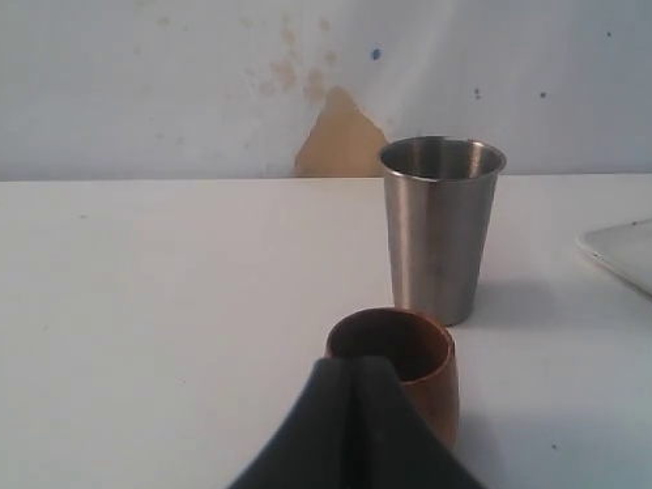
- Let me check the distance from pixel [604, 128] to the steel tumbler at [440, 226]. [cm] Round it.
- ~40 centimetres
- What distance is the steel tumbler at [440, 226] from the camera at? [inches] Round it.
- Estimated at 17 inches.
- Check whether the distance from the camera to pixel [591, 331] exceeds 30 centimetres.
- yes
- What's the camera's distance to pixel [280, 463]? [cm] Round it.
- 8 centimetres or so.
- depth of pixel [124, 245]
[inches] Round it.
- Roughly 24 inches from the viewpoint.
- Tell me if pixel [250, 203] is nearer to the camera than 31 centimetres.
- no
